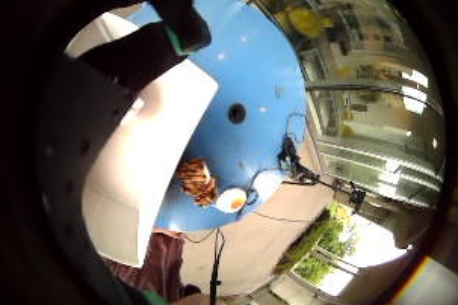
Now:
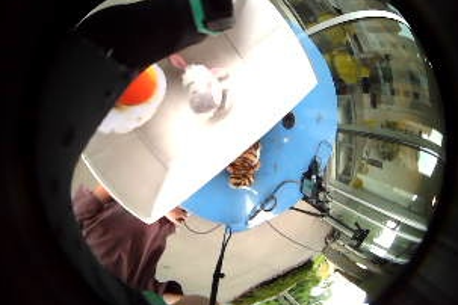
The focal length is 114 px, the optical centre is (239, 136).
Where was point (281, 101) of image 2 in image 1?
[170, 144]
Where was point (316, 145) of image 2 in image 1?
[284, 121]
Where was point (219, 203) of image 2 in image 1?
[200, 215]
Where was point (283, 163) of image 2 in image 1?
[249, 157]
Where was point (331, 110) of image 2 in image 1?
[292, 79]
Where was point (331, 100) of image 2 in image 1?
[290, 68]
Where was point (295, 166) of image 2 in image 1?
[266, 152]
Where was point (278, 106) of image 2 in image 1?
[169, 152]
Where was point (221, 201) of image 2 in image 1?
[201, 213]
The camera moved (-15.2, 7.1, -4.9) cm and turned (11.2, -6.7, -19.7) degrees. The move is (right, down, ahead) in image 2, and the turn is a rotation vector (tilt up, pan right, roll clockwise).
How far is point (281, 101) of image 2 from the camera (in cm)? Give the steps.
In image 1: (170, 144)
Lens distortion: too large to triangulate
Estimated depth ≈ 19.1 cm
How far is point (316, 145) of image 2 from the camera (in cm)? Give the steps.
In image 1: (284, 121)
Lens distortion: too large to triangulate
Estimated depth ≈ 56.3 cm
